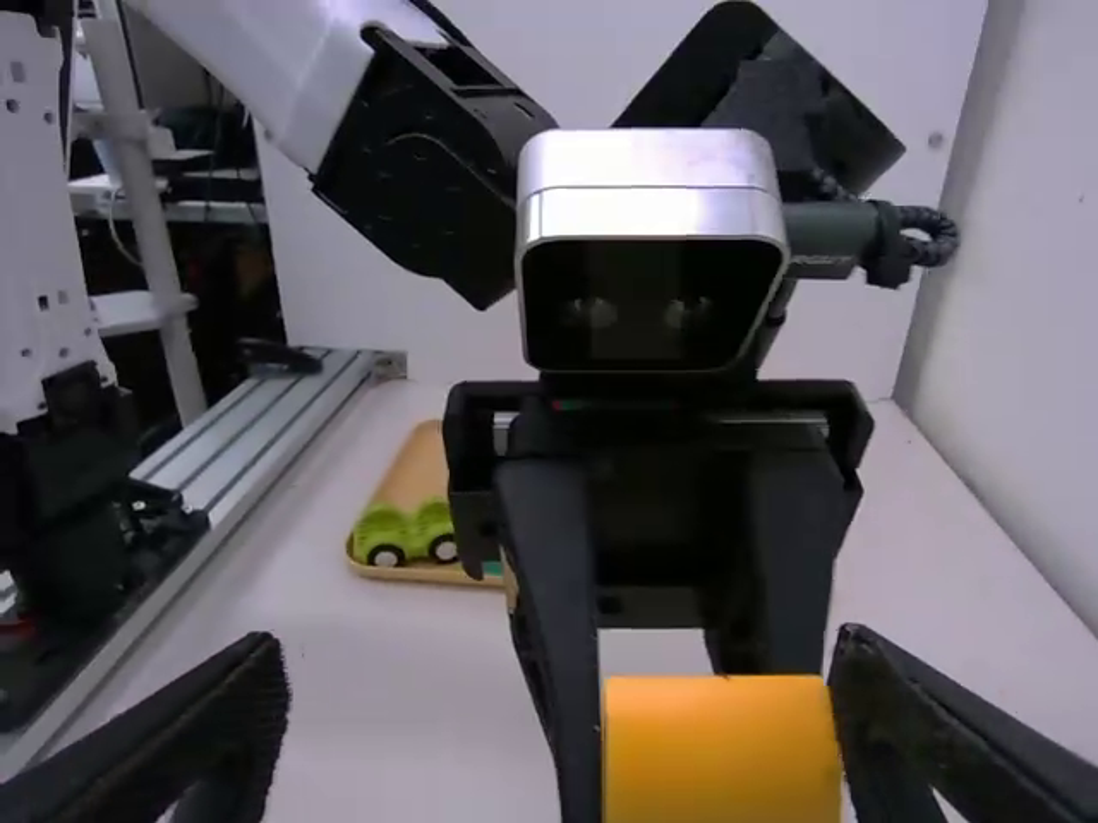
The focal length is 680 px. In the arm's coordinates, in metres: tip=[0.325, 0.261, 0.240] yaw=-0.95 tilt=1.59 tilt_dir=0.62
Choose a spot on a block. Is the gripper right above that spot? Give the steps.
Block: pixel (721, 751)
Where the gripper would land: (552, 802)
Offset right in the picture ~ 0.021 m
Offset up in the picture ~ -0.012 m (as if seen from straight overhead; perspective puts the point's pixel above the landing spot)
Picture right, in the arm's axes = (cos(yaw), sin(yaw)) = (cos(-0.95), sin(-0.95)) = (0.582, -0.813)
Picture up, in the arm's axes = (-sin(yaw), cos(yaw)) = (0.813, 0.582)
Move = offset right * picture right + offset up * picture up = 0.021 * (0.582, -0.813) + (-0.012) * (0.813, 0.582) = (0.002, -0.024) m
Goal = tip + move = (0.325, 0.261) + (0.002, -0.024) = (0.327, 0.237) m
Length of the move = sqrt(0.002**2 + (-0.024)**2) = 0.024 m
Lined up (within 0.02 m)? 0.024 >= 0.02, so no
